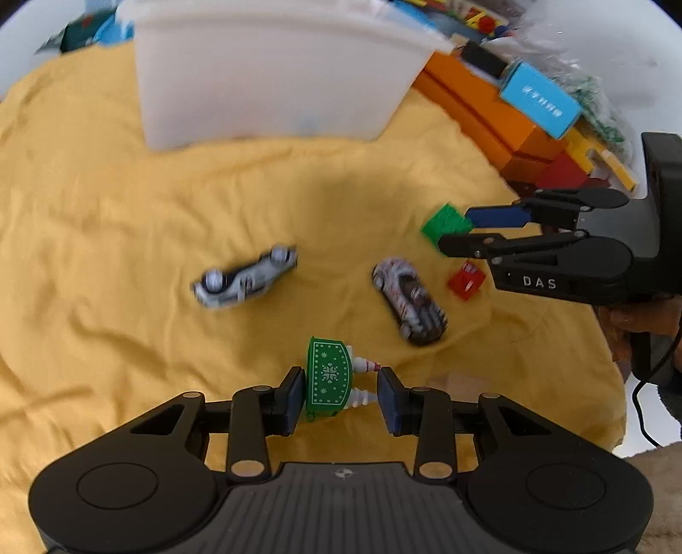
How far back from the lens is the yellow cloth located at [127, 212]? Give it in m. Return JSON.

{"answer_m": 0.176}

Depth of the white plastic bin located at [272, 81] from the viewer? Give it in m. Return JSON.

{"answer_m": 0.200}

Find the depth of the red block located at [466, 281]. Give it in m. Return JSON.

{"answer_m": 0.225}

